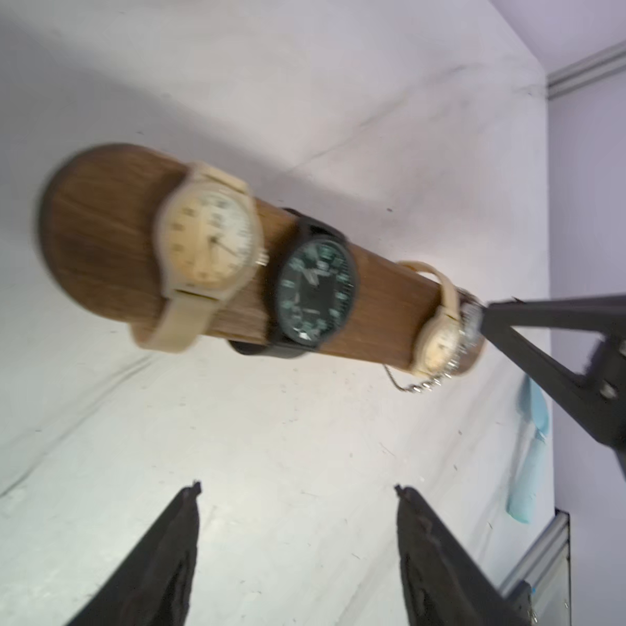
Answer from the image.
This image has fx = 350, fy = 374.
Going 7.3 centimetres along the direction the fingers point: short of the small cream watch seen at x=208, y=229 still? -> No
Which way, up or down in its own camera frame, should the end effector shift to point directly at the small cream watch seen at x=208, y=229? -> In my own camera frame, to point at the small cream watch seen at x=208, y=229 I have to go up.
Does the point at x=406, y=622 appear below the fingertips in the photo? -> Yes.
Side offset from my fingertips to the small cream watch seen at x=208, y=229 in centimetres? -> Measured sideways from the fingers, the position of the small cream watch seen at x=208, y=229 is 2.8 centimetres to the left.
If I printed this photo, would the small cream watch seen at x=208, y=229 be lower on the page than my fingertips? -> No.
